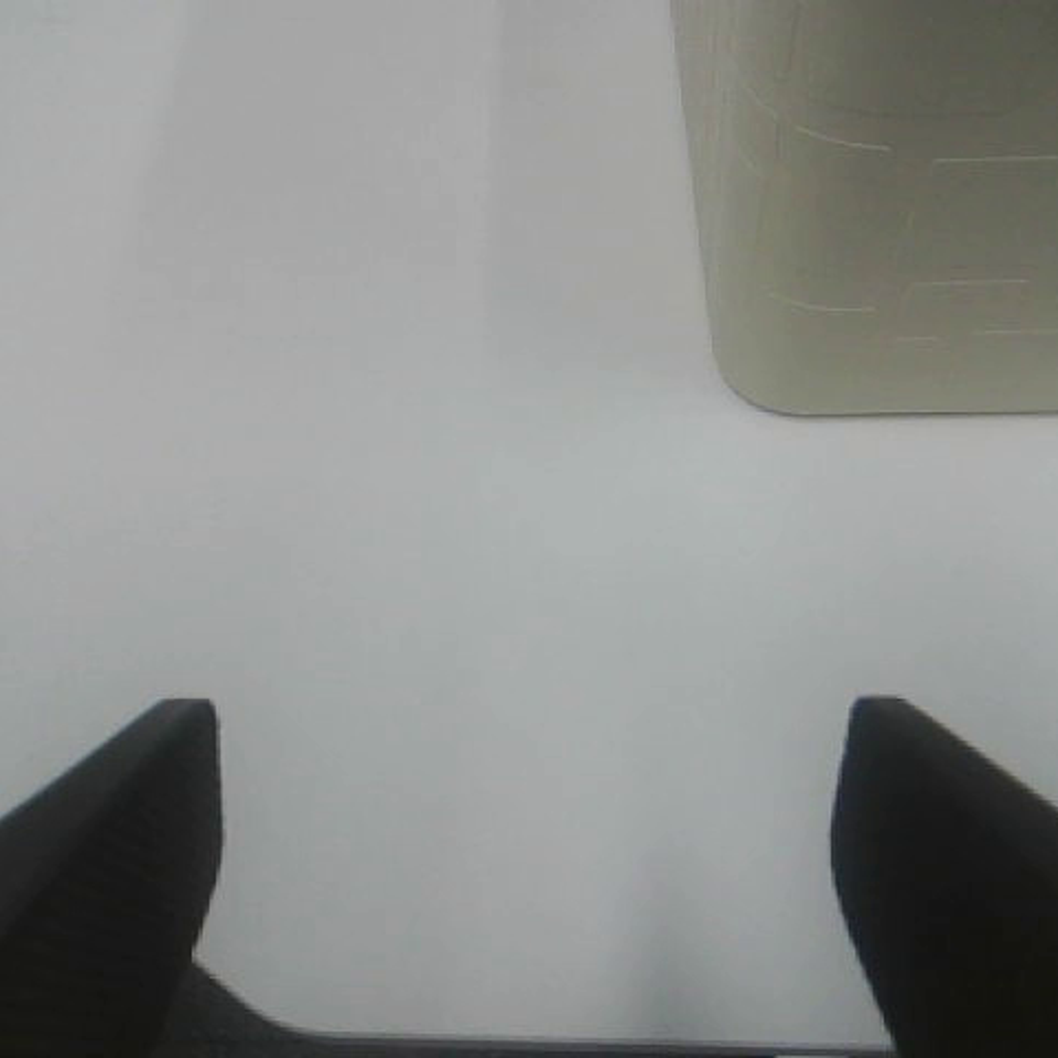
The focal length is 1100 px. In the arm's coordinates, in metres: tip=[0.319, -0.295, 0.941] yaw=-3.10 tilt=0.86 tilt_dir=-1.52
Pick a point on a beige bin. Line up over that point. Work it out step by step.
Beige bin: at (968, 212)
Going straight down, the gripper lands at: (508, 972)
Offset right in the picture ≈ 0.128 m
Offset up in the picture ≈ 0.192 m
Picture right, in the arm's axes = (cos(yaw), sin(yaw)) = (cos(-3.10), sin(-3.10)) = (-0.999, -0.042)
Picture up, in the arm's axes = (-sin(yaw), cos(yaw)) = (0.042, -0.999)
Move = offset right × picture right + offset up × picture up = 0.128 × (-0.999, -0.042) + 0.192 × (0.042, -0.999) = (-0.120, -0.197) m
Target = tip + move = (0.319, -0.295) + (-0.120, -0.197) = (0.199, -0.492) m
Length of the move = √((-0.120)² + (-0.197)²) = 0.231 m
Lined up before moving (within 0.02 m)? 0.231 ≥ 0.02, so no
